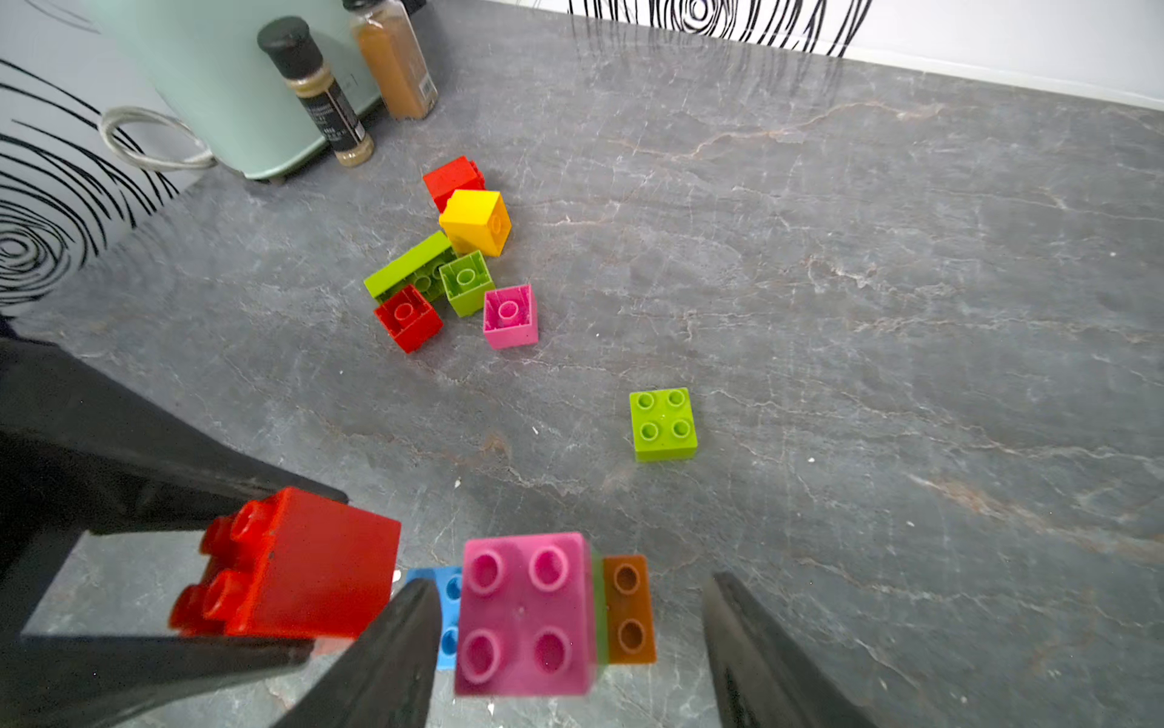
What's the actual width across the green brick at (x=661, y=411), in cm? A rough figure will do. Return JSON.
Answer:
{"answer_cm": 3}
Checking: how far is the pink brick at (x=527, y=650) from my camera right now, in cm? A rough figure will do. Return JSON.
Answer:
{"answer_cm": 9}
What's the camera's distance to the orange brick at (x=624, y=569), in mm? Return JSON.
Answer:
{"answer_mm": 122}
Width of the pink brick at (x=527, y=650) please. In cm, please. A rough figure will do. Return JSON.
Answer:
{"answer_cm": 3}
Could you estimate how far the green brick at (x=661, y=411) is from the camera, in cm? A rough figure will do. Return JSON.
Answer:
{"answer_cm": 22}
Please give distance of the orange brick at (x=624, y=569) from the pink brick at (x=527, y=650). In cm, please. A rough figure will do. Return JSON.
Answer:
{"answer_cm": 4}
